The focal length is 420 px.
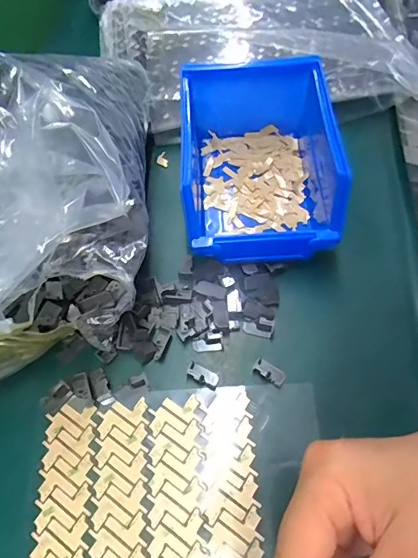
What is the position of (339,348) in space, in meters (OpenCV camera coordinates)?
(0.090, 0.048, 0.288)

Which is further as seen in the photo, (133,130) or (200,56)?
(200,56)

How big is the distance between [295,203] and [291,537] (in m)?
0.241

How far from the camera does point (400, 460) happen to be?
16.3 centimetres

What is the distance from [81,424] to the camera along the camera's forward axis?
0.896 feet

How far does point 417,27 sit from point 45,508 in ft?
1.721

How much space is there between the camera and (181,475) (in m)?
0.258

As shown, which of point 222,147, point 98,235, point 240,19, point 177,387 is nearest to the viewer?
point 98,235

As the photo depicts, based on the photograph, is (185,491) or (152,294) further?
(152,294)

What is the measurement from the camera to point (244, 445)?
263 mm

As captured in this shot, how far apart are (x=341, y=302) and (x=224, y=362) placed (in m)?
0.096

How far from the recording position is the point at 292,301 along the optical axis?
0.304 meters

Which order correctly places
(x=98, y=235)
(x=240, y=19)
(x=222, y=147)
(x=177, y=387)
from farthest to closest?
(x=240, y=19)
(x=222, y=147)
(x=177, y=387)
(x=98, y=235)

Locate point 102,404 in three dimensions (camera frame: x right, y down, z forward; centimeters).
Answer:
(-7.1, 8.3, 27.8)

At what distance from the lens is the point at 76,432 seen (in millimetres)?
271

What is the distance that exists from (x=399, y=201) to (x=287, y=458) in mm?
212

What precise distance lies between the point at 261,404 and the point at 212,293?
3.24 inches

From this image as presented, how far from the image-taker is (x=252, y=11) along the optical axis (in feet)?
1.398

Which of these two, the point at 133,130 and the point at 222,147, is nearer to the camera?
the point at 133,130

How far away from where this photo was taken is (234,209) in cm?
33.7

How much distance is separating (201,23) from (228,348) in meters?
0.337

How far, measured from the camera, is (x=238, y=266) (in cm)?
30.9

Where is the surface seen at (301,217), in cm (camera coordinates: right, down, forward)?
(7.3, -4.9, 33.2)
